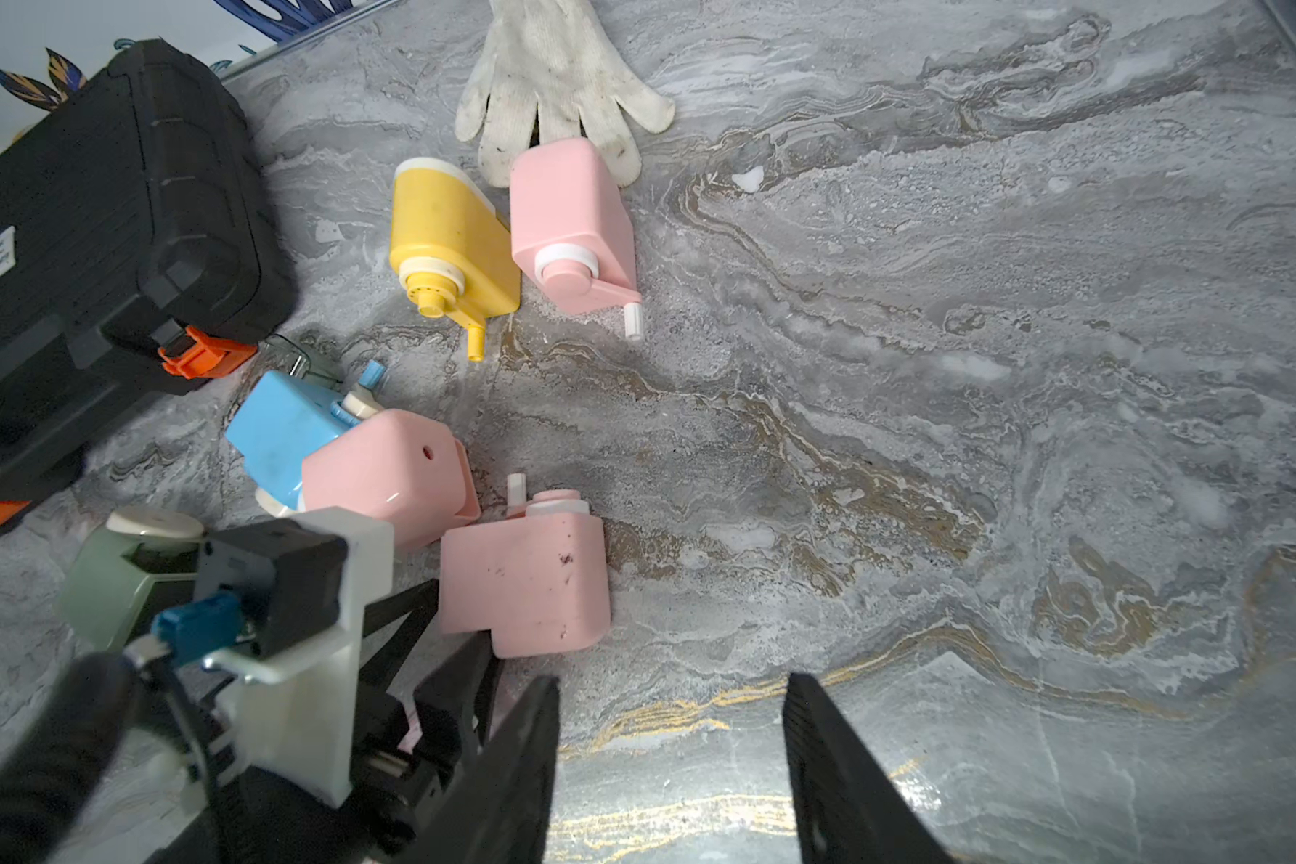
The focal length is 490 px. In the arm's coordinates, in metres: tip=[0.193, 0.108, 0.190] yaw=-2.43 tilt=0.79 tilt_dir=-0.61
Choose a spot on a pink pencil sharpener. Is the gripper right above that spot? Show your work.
Pink pencil sharpener: at (525, 579)
Spot straight below the gripper: (758, 631)
Gap right in the picture ≈ -0.120 m
Gap up in the picture ≈ 0.024 m
Picture right, in the arm's axes = (cos(yaw), sin(yaw)) = (cos(-2.43), sin(-2.43)) = (-0.757, -0.653)
Picture up, in the arm's axes = (-sin(yaw), cos(yaw)) = (0.653, -0.757)
Move = gap right × picture right + gap up × picture up = -0.120 × (-0.757, -0.653) + 0.024 × (0.653, -0.757) = (0.107, 0.060) m
New position = tip + move = (0.193, 0.108) + (0.107, 0.060) = (0.300, 0.168) m
Distance to move = √(0.107² + 0.060²) = 0.123 m
Lined up (within 0.02 m)? 0.123 ≥ 0.02, so no
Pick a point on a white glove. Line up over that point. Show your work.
White glove: at (554, 74)
Spot straight below the gripper: (758, 631)
Gap right in the picture ≈ -0.133 m
Gap up in the picture ≈ 0.360 m
Picture right, in the arm's axes = (cos(yaw), sin(yaw)) = (cos(-2.43), sin(-2.43)) = (-0.757, -0.653)
Picture up, in the arm's axes = (-sin(yaw), cos(yaw)) = (0.653, -0.757)
Move = gap right × picture right + gap up × picture up = -0.133 × (-0.757, -0.653) + 0.360 × (0.653, -0.757) = (0.336, -0.186) m
New position = tip + move = (0.193, 0.108) + (0.336, -0.186) = (0.529, -0.078) m
Distance to move = √(0.336² + (-0.186)²) = 0.384 m
Lined up already (within 0.02 m)? 0.384 ≥ 0.02, so no
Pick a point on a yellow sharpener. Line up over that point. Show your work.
Yellow sharpener: at (452, 246)
Spot straight below the gripper: (758, 631)
Gap right in the picture ≈ -0.164 m
Gap up in the picture ≈ 0.198 m
Picture right, in the arm's axes = (cos(yaw), sin(yaw)) = (cos(-2.43), sin(-2.43)) = (-0.757, -0.653)
Picture up, in the arm's axes = (-sin(yaw), cos(yaw)) = (0.653, -0.757)
Move = gap right × picture right + gap up × picture up = -0.164 × (-0.757, -0.653) + 0.198 × (0.653, -0.757) = (0.253, -0.043) m
New position = tip + move = (0.193, 0.108) + (0.253, -0.043) = (0.446, 0.065) m
Distance to move = √(0.253² + (-0.043)²) = 0.257 m
Lined up already (within 0.02 m)? 0.257 ≥ 0.02, so no
